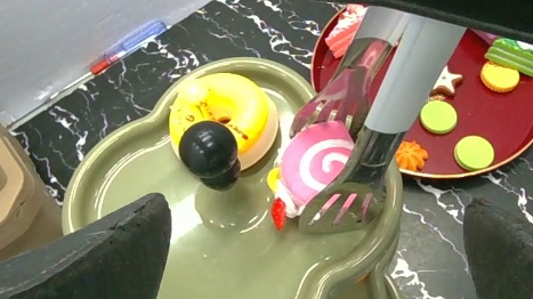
[request] tool tip to the black knob, distance please
[a] 232 mm
[b] 23 mm
[c] 107 mm
[d] 50 mm
[reply] c
[request] What forward advance puts the fingertips level with the pink swirl pastry @ (316, 170)?
[a] 32 mm
[b] 67 mm
[reply] b
